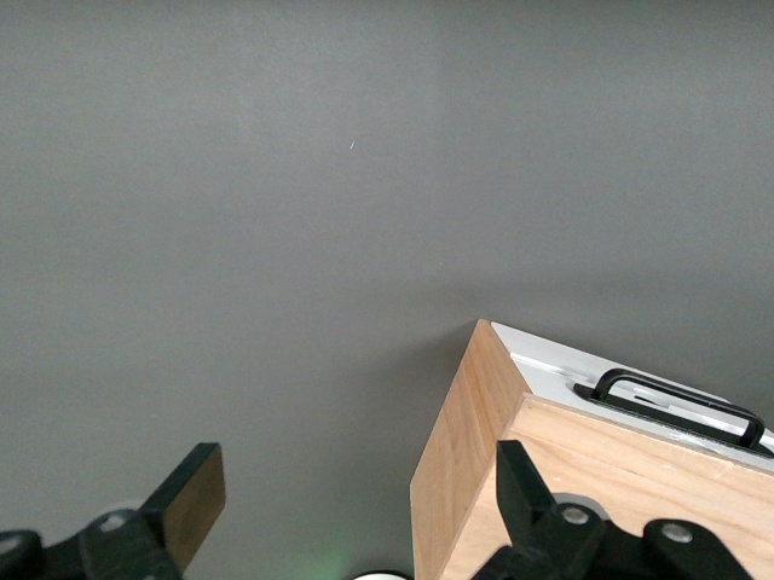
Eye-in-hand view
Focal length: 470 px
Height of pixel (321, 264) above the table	0 mm
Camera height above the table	554 mm
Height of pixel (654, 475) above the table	211 mm
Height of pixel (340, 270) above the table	0 mm
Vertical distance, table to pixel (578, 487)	211 mm
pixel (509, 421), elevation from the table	206 mm
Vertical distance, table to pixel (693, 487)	210 mm
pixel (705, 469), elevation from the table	210 mm
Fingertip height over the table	411 mm
